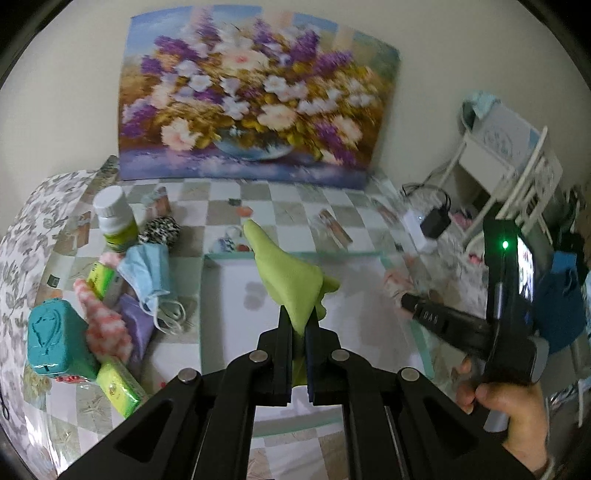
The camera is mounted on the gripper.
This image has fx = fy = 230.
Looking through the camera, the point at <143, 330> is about 209 millimetres away.
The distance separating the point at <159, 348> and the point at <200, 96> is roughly 438 millimetres.
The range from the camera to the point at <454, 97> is 427 millimetres.
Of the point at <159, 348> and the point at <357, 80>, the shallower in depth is the point at <159, 348>.
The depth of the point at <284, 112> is 398 millimetres.
